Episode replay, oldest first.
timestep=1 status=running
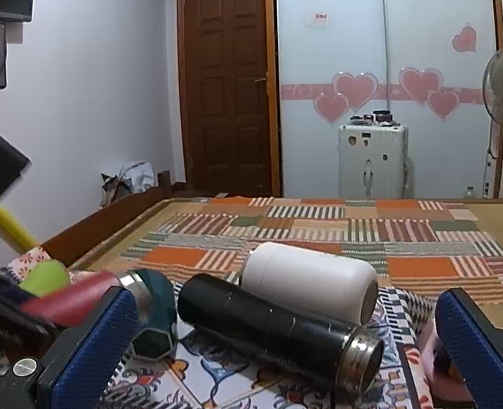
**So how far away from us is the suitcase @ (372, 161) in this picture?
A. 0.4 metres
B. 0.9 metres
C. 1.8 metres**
C

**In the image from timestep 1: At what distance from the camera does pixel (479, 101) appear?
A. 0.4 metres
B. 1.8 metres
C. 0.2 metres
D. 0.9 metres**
B

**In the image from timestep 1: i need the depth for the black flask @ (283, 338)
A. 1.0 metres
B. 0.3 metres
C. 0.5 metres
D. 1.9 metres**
B

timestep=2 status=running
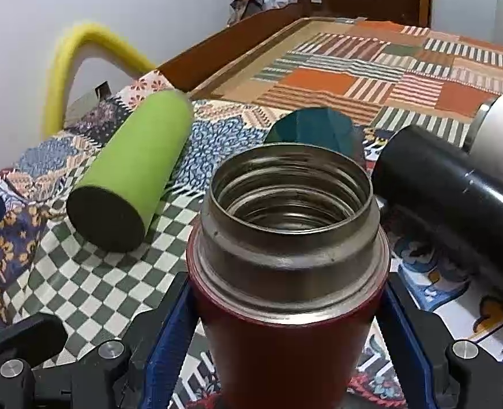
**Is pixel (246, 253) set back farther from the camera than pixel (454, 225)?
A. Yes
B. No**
B

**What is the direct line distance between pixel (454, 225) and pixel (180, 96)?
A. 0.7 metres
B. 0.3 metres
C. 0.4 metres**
B

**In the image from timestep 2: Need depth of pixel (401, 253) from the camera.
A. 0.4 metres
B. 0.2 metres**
B

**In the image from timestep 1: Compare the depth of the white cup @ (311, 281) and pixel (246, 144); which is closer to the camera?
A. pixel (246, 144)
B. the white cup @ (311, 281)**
B

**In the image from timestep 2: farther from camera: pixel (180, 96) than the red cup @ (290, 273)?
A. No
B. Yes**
B

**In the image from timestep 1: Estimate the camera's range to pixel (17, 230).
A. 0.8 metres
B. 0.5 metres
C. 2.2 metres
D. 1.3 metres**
D

